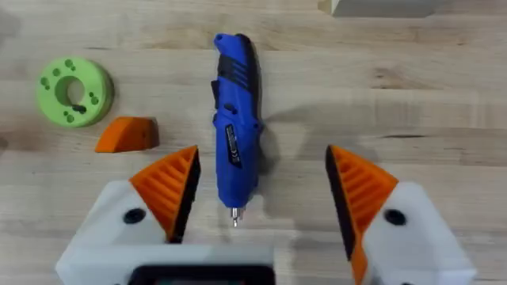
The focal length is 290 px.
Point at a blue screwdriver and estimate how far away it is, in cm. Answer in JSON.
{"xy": [236, 119], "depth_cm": 32.7}
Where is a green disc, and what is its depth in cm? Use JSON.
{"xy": [75, 89], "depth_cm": 37.6}
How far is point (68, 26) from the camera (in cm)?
37.8
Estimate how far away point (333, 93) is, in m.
0.36
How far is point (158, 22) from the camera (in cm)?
37.2
